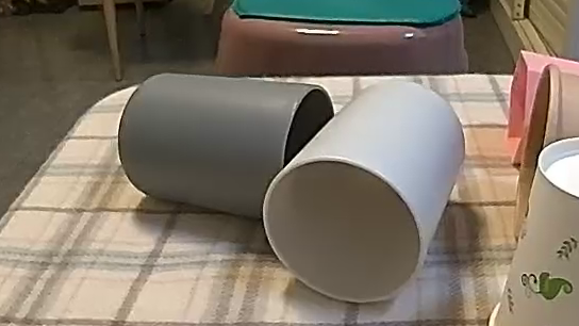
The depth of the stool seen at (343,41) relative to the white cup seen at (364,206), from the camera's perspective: farther.
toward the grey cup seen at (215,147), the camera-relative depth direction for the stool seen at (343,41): closer
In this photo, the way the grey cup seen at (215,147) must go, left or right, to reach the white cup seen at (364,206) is right.
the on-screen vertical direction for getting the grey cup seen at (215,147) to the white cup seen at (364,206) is down
